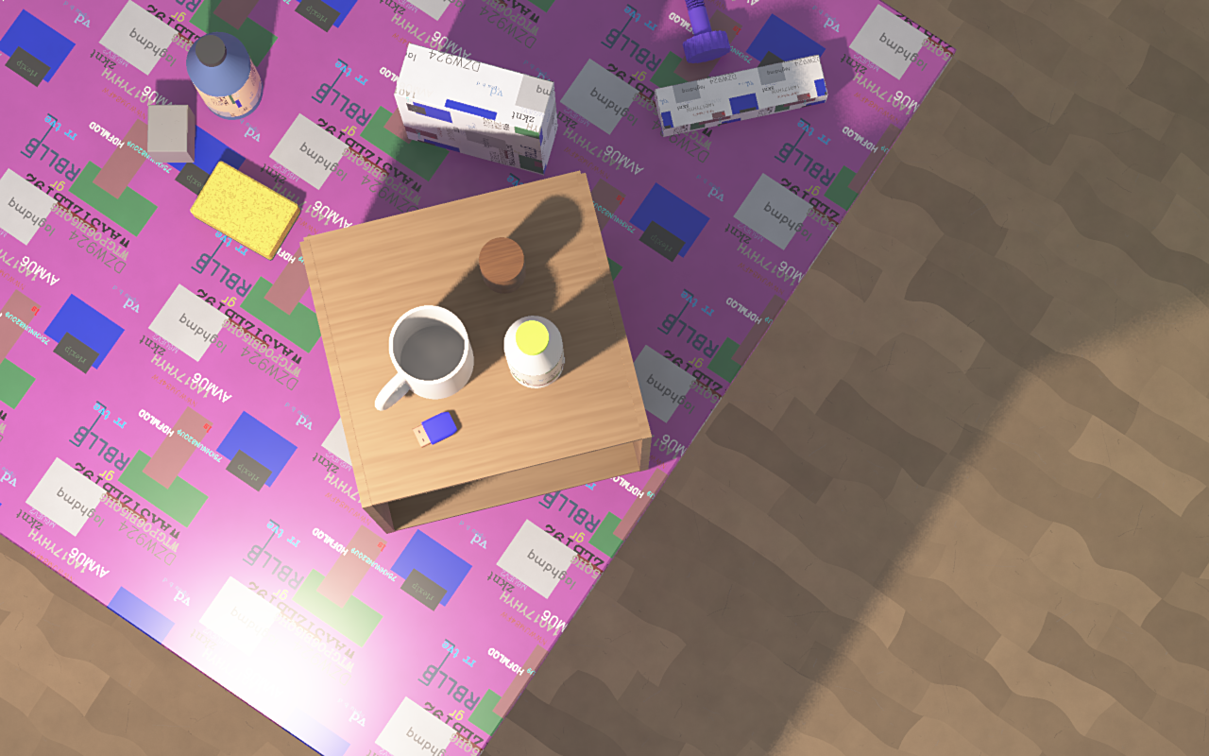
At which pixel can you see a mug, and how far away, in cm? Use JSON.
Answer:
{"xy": [427, 356], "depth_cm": 275.7}

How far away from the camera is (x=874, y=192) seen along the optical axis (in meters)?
3.83

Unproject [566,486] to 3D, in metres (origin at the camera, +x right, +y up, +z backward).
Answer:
(-0.040, -0.113, -3.032)

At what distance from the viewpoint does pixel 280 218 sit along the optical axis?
304.5 centimetres

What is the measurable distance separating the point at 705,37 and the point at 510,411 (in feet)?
1.74

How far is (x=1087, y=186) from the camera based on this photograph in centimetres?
383.2

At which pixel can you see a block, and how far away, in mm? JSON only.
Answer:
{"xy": [171, 133], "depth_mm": 3037}

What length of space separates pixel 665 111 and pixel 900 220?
0.84 meters

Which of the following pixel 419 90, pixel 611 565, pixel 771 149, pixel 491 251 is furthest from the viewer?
pixel 611 565

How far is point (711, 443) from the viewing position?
3787 millimetres

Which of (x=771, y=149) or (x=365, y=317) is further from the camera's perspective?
(x=771, y=149)

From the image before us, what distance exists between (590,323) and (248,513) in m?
0.49

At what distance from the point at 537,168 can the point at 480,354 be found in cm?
36.1

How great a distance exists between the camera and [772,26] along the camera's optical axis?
3107 mm

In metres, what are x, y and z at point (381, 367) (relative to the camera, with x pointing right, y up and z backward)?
(-0.212, 0.010, -2.760)

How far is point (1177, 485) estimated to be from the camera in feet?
12.39

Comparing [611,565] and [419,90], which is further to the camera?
[611,565]

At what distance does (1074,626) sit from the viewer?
3.75 meters

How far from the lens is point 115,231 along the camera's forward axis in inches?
121.24
